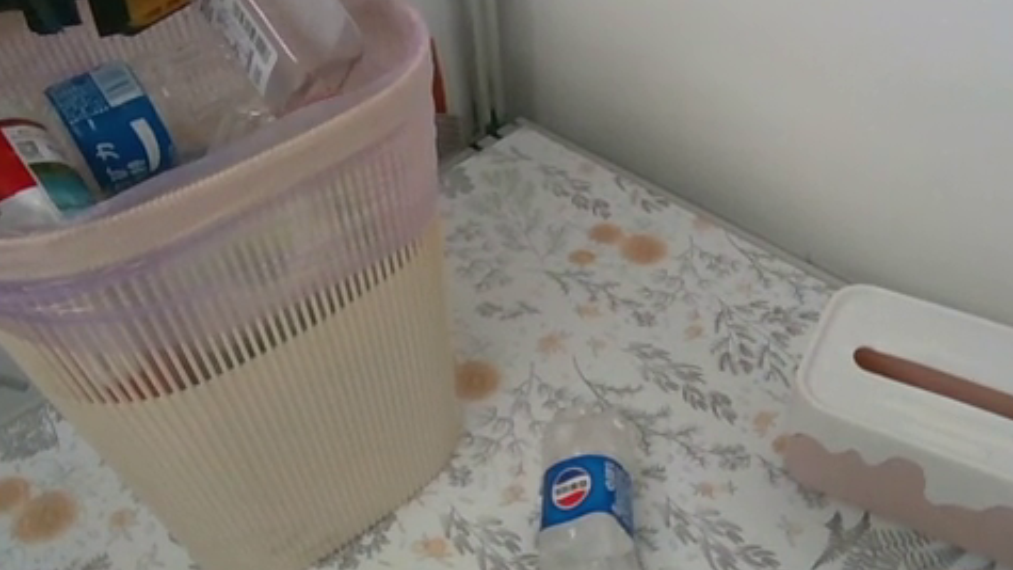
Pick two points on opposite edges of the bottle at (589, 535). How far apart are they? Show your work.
Actual size ≈ 5.6 cm
Edges: (538, 536), (632, 535)
Size in pixels = √((632 - 538)² + (536 - 535)²) = 94 px
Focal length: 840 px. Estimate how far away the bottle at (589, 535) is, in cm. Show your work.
Depth = focal length · actual size / size in pixels = 840 · 5.6 / 94 = 50.0 cm
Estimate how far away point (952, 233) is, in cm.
66.3
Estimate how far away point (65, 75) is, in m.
0.47
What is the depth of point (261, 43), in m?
0.39
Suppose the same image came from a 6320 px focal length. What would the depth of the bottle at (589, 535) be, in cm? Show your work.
Depth = focal length · actual size / size in pixels = 6320 · 5.6 / 94 = 376.5 cm
